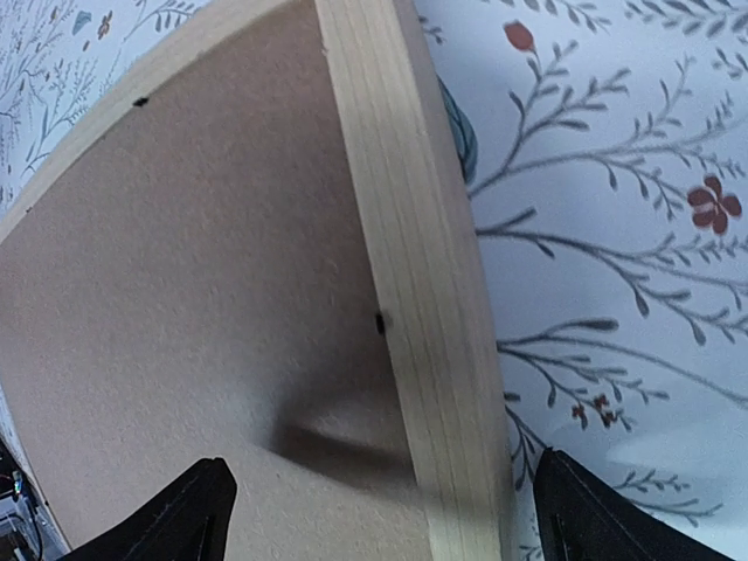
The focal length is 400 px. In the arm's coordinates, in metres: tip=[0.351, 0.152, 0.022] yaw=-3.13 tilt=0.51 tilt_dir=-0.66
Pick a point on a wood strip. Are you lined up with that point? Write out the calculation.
Wood strip: at (416, 221)
Going straight down, the gripper lands at: (388, 473)
Offset right in the image ≈ 0.009 m
Offset up in the image ≈ 0.065 m
Image right, in the arm's axes = (cos(yaw), sin(yaw)) = (cos(-3.13), sin(-3.13)) = (-1.000, -0.012)
Image up, in the arm's axes = (-sin(yaw), cos(yaw)) = (0.012, -1.000)
Move = offset right * image right + offset up * image up = 0.009 * (-1.000, -0.012) + 0.065 * (0.012, -1.000) = (-0.008, -0.065) m
Goal = tip + move = (0.351, 0.152) + (-0.008, -0.065) = (0.343, 0.087) m
Length of the move = sqrt((-0.008)^2 + (-0.065)^2) = 0.065 m
Lined up (within 0.02 m)? 0.065 >= 0.02, so no
